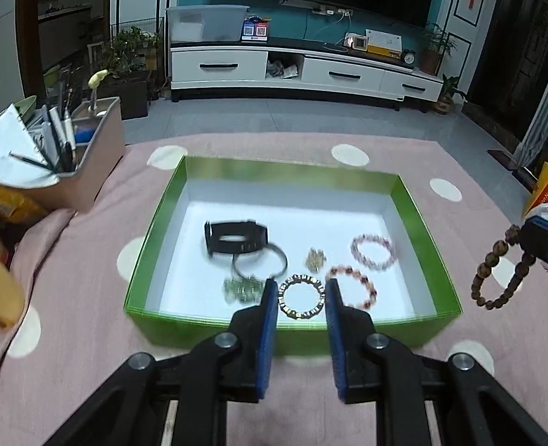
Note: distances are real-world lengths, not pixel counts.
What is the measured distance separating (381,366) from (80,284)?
32.2 centimetres

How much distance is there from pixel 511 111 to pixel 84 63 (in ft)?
16.003

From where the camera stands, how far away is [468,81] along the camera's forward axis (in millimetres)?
2092

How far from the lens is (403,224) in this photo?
1.055 ft

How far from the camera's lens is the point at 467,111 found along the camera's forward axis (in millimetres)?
2281

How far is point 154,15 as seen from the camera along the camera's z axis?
4.652 ft

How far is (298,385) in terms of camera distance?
223mm

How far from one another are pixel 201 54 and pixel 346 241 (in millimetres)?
1614

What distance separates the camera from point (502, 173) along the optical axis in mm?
1540

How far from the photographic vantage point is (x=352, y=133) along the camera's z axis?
159.5 centimetres

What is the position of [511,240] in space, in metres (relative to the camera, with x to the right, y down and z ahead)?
(0.146, 0.013, 0.130)

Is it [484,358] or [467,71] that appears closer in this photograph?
[484,358]

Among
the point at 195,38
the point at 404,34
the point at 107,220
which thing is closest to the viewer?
the point at 107,220

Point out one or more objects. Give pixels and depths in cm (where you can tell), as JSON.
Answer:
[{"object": "brown bracelet", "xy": [501, 273]}, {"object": "box", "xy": [415, 219], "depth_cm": 29.3}]

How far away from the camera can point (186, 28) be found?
1.343 m

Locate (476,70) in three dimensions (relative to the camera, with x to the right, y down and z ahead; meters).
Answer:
(1.995, -1.525, 1.984)

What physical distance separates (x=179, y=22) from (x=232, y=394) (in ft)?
5.999

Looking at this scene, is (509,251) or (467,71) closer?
(509,251)
